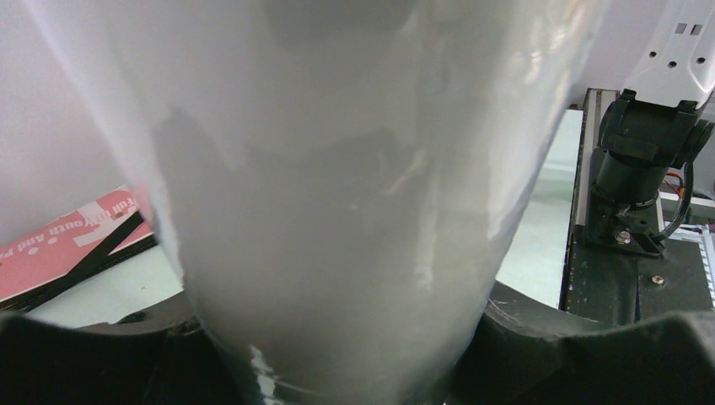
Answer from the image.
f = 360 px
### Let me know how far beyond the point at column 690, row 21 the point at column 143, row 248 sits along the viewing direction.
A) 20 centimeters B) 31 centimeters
A

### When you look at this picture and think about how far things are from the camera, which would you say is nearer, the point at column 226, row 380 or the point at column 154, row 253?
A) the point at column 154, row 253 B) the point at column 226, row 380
B

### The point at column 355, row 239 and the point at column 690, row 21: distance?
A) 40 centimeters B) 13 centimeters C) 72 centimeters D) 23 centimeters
A

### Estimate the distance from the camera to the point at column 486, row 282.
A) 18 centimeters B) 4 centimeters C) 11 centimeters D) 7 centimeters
D

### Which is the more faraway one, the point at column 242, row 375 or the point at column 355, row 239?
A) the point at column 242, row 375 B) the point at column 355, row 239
A

